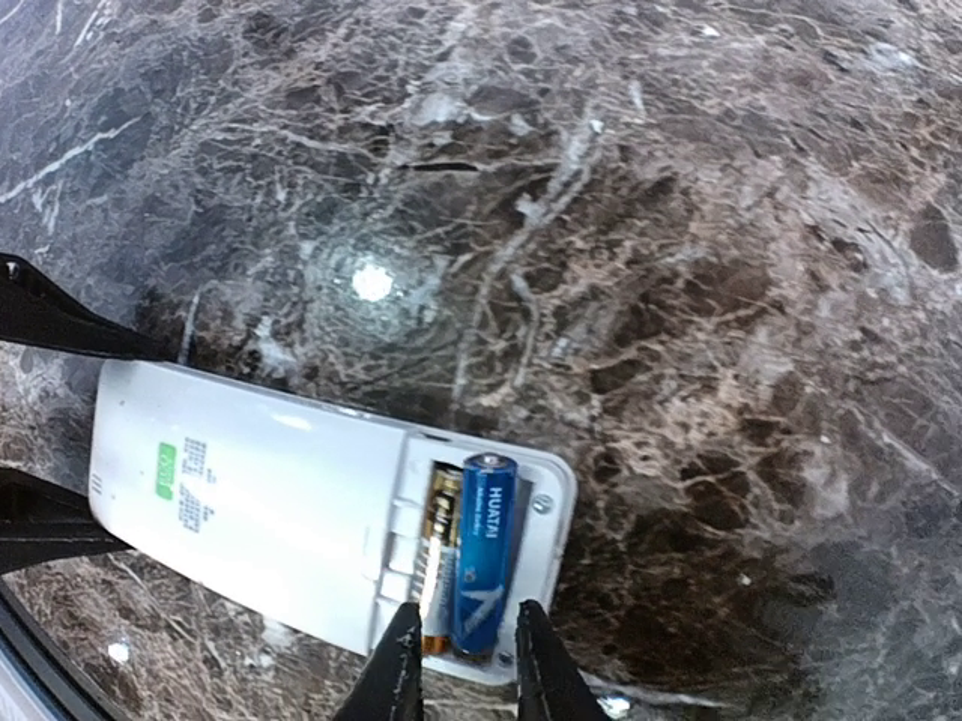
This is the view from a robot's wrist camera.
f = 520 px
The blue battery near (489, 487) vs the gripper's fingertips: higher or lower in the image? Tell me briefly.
The blue battery near (489, 487) is higher in the image.
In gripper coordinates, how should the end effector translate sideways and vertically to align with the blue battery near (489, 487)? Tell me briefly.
Go 4 millimeters right and 27 millimeters up.
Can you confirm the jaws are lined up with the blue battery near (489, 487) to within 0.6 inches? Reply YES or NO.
NO.
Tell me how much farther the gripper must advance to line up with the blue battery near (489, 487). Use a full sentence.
The blue battery near (489, 487) lies ahead of the gripper tips, along the gripper axis, by 12 millimeters.
